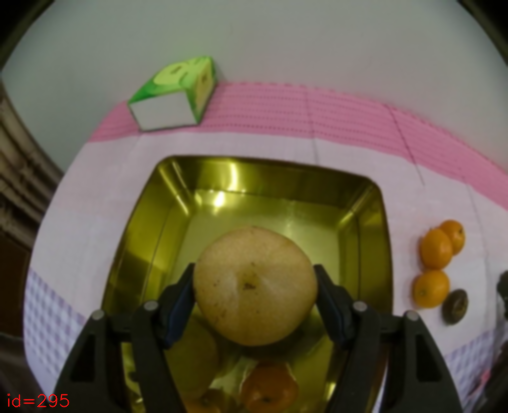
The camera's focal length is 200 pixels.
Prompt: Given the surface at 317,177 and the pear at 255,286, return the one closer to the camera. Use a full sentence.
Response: Between the surface at 317,177 and the pear at 255,286, the one more in the foreground is the pear at 255,286.

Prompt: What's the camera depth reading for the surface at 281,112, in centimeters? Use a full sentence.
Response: From where the picture was taken, the surface at 281,112 is about 24.0 cm away.

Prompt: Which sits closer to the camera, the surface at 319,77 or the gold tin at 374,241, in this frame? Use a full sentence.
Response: Between the surface at 319,77 and the gold tin at 374,241, the lens is nearest to the gold tin at 374,241.

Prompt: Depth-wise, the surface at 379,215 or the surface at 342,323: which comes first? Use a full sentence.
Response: Depth-wise, of the surface at 379,215 and the surface at 342,323, the nearer is the surface at 342,323.

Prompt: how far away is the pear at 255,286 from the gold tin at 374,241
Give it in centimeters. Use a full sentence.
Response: The segment joining the gold tin at 374,241 and the pear at 255,286 has a length of 9.5 cm.

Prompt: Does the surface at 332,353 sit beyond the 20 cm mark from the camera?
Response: No

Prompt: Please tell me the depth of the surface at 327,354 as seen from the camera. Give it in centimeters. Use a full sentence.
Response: Relative to the camera, the surface at 327,354 sits at a depth of 11.1 cm.

